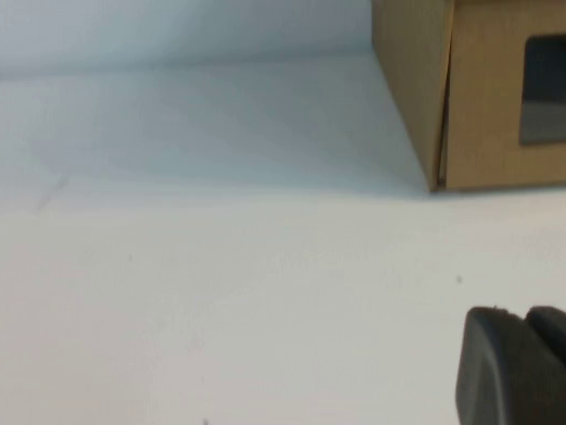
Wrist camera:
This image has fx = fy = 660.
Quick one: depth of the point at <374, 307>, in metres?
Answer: 0.370 metres.
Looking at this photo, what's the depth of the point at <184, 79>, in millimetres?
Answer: That's 709 millimetres.
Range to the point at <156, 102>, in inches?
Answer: 26.0 inches.
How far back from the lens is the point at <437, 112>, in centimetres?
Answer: Looks like 43.9 centimetres.
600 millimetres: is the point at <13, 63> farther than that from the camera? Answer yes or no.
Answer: yes
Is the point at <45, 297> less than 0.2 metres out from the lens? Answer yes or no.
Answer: no
